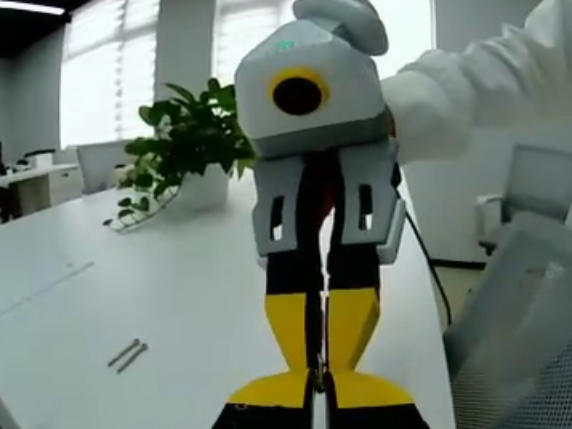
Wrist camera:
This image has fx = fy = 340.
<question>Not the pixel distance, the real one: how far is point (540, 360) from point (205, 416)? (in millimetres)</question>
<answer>279 mm</answer>
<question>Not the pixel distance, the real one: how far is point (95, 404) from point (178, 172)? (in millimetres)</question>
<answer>658 mm</answer>
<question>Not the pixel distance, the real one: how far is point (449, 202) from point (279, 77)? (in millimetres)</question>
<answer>2384 mm</answer>
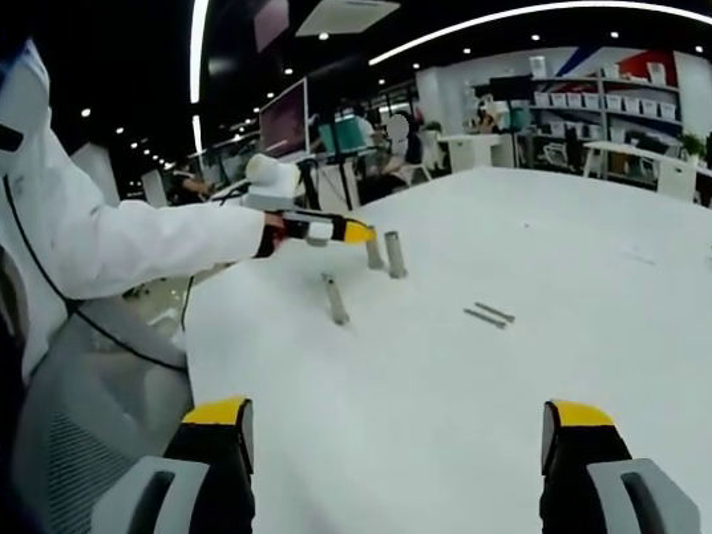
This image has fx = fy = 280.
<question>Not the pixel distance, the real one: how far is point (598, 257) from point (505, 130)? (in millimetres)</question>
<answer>4118 mm</answer>
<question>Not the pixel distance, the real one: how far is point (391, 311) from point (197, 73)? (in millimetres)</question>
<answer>4565 mm</answer>
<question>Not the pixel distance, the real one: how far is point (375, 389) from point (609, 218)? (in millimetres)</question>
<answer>584 mm</answer>
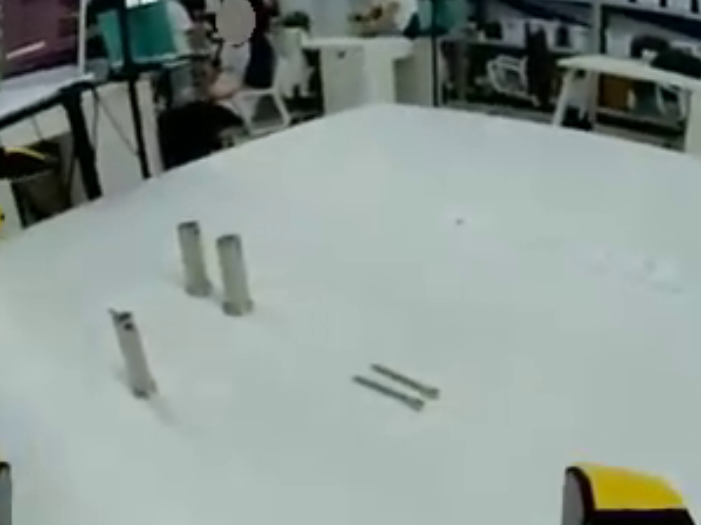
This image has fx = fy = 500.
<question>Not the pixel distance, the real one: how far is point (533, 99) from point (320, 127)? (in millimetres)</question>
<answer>3883 mm</answer>
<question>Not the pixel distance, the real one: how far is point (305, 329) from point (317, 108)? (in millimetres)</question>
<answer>3661 mm</answer>
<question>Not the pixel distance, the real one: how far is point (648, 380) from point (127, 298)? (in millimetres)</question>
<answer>445 mm</answer>
